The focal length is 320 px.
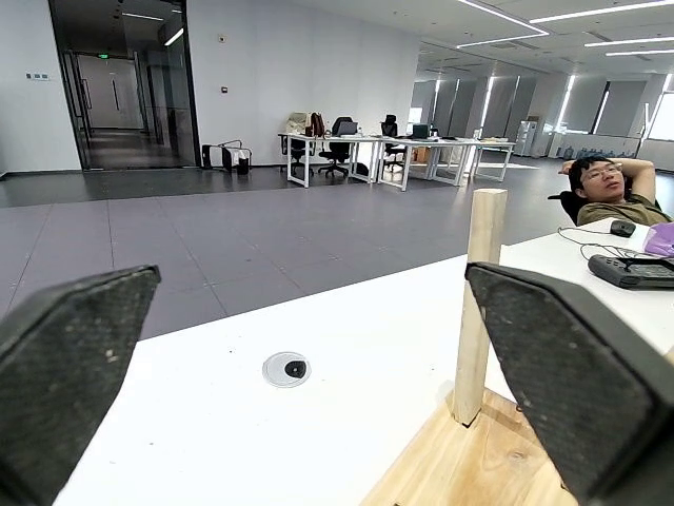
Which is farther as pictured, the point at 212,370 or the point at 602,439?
the point at 212,370

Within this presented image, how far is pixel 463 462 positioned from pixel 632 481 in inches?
10.80

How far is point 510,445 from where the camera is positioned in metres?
0.295

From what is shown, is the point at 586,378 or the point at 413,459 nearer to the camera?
the point at 586,378

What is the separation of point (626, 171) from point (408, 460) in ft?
5.848

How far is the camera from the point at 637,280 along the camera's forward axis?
26.42 inches

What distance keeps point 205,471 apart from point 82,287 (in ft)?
0.938

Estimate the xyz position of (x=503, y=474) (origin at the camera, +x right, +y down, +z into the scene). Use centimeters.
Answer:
(14.0, 17.3, 26.3)

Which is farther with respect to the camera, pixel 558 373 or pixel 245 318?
pixel 245 318

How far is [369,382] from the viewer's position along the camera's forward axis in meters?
0.396

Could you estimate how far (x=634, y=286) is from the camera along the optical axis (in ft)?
2.212

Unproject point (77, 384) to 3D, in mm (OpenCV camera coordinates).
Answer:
(-52, 24, 64)

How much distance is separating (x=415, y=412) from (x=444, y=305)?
0.275m

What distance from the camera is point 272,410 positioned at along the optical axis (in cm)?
34.8

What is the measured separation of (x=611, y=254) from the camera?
2.825ft

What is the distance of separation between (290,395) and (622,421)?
1.169ft

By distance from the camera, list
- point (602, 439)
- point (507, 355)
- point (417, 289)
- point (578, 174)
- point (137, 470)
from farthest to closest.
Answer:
point (578, 174) → point (417, 289) → point (137, 470) → point (507, 355) → point (602, 439)

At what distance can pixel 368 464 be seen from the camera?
0.974ft

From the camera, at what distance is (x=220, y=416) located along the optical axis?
1.103 ft

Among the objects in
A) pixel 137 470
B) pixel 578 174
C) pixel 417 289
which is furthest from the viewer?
pixel 578 174

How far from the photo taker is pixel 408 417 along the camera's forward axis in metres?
0.350

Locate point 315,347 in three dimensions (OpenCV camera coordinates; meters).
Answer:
(-0.027, 0.115, 0.450)

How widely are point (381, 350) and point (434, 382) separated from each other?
83 millimetres
